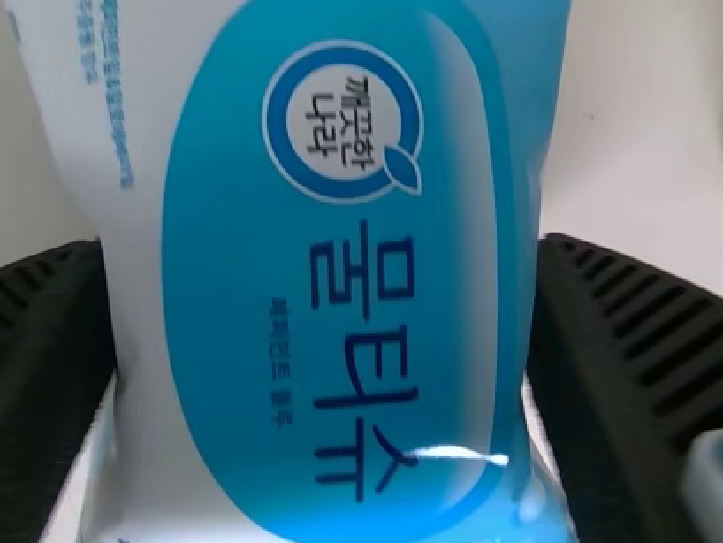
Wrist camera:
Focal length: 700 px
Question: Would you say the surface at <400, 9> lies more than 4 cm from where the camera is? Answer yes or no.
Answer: yes

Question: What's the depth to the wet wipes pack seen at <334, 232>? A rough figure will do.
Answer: roughly 8 cm

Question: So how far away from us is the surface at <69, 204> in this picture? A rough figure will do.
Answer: roughly 14 cm

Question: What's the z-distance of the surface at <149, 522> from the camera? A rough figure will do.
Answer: roughly 9 cm

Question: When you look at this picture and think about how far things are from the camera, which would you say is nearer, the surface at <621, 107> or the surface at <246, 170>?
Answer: the surface at <246, 170>

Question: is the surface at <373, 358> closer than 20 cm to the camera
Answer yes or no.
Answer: yes

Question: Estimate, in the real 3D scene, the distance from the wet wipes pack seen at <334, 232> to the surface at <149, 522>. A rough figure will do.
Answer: roughly 4 cm

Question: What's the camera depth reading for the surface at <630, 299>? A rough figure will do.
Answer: roughly 9 cm

